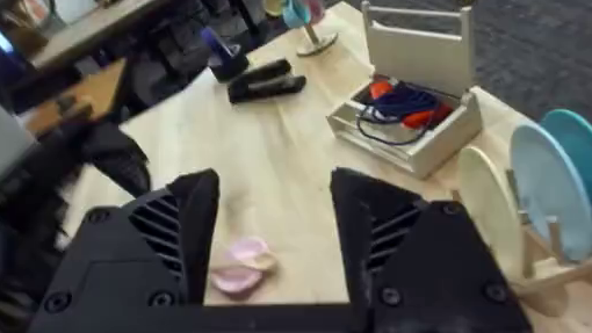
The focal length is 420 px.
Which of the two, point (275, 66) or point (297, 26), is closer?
point (275, 66)

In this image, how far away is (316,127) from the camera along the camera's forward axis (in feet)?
2.318

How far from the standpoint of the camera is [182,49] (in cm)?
478.4

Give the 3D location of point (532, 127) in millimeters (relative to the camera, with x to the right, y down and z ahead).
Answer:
(187, -32, 347)

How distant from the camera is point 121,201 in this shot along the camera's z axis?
81.9 cm

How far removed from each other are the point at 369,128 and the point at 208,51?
405.2 cm

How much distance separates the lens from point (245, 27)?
4271 millimetres

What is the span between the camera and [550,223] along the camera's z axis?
336 millimetres

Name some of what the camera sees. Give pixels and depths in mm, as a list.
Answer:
- wooden crate (413,118): 519 mm

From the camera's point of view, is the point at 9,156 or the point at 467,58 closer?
the point at 9,156

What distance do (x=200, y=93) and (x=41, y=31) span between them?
217.6 centimetres

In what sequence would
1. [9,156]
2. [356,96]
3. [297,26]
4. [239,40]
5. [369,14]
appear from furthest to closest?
[239,40], [297,26], [356,96], [369,14], [9,156]

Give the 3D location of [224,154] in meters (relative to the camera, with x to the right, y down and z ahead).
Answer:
(-0.132, -0.022, 0.775)

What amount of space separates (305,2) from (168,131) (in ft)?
1.383

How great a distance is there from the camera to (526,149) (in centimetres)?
37.1

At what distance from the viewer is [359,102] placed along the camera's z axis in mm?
645

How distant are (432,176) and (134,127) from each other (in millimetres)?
821

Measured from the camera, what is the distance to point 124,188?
41.7 cm
